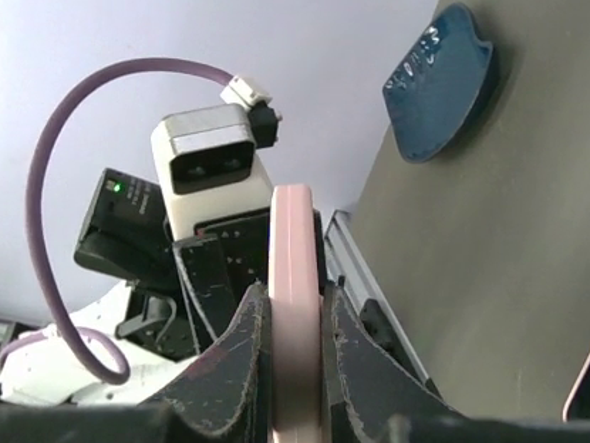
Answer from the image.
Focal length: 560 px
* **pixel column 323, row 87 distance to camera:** 72 cm.
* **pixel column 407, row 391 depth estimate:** 8 cm.
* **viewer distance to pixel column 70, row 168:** 72 cm.
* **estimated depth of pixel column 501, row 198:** 45 cm.
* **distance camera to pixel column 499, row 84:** 49 cm.
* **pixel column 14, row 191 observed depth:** 72 cm.
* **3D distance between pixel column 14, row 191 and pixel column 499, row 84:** 59 cm.
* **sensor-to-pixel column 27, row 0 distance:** 62 cm.
